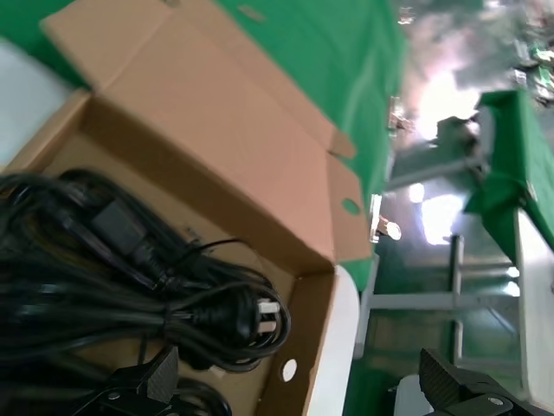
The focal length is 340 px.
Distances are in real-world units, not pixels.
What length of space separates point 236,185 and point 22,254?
0.144 metres

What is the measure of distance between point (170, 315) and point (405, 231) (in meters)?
2.112

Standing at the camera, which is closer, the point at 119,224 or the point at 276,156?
the point at 119,224

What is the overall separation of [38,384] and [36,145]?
0.413 feet

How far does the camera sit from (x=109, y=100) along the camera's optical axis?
0.213m

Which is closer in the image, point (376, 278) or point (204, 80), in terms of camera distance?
point (204, 80)

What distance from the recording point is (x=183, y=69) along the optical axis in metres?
0.288

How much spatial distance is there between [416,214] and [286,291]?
211.5cm

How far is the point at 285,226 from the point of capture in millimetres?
287

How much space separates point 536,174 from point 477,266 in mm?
1648

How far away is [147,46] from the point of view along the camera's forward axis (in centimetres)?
26.5

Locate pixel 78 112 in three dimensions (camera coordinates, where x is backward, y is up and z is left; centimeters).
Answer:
(-20.4, 5.9, 12.1)

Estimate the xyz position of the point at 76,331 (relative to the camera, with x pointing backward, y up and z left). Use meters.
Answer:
(-0.163, -0.059, 0.098)

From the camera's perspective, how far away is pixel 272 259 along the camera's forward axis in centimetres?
33.0

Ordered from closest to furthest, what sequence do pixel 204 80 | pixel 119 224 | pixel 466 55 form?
1. pixel 119 224
2. pixel 204 80
3. pixel 466 55

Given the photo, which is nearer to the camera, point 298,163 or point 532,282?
point 298,163

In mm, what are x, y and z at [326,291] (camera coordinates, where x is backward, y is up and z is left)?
(-311, -75, -44)

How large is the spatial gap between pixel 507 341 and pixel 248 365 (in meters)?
3.261

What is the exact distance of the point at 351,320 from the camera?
1.307 feet

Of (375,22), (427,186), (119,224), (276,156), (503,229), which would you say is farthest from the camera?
(427,186)

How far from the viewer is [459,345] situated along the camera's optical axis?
222.1 centimetres

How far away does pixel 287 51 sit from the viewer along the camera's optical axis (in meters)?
0.434

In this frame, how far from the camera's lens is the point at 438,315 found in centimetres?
220.7
